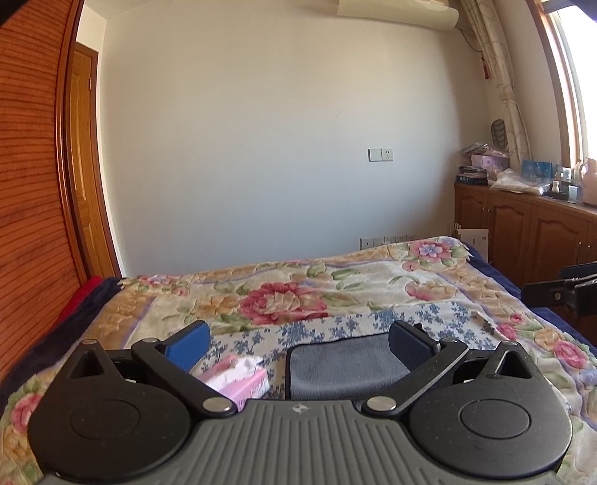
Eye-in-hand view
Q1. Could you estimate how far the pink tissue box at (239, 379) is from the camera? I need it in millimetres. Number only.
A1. 405

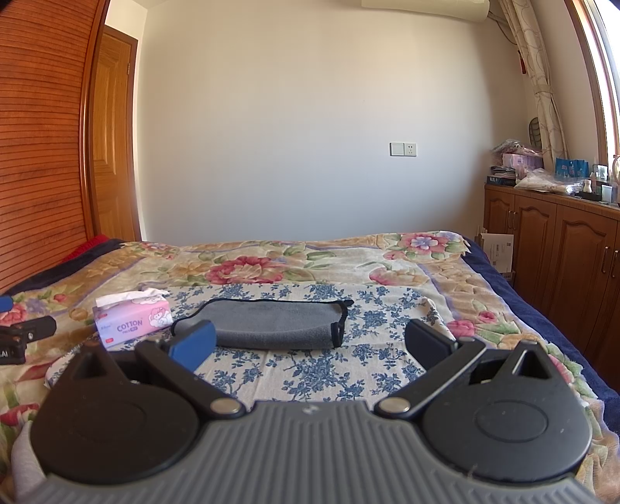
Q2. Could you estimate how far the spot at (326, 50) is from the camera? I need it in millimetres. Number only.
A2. 1532

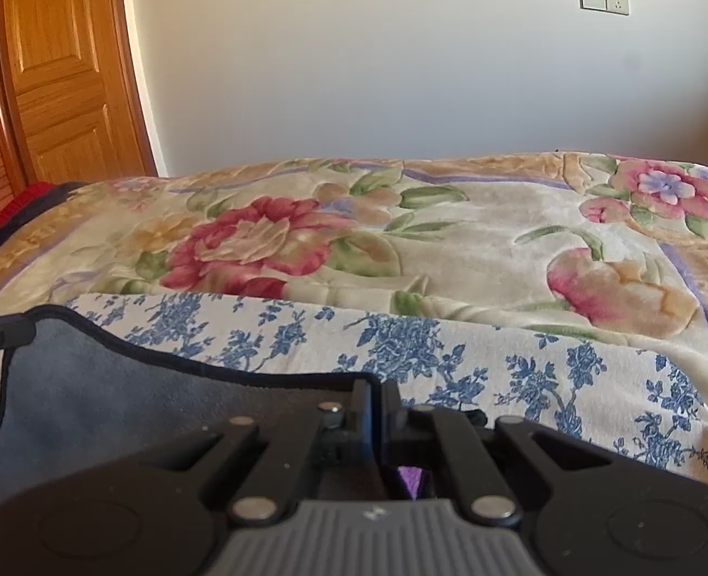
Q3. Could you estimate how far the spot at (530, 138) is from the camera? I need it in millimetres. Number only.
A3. 1257

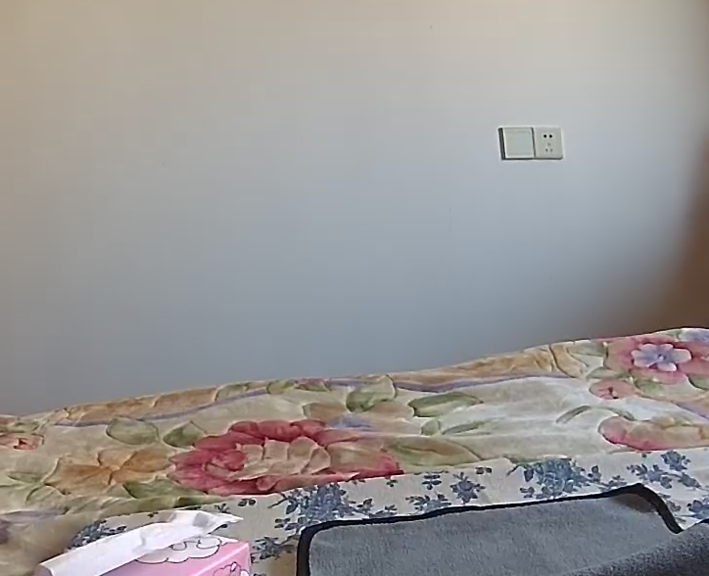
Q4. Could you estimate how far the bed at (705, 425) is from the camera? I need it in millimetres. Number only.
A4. 829

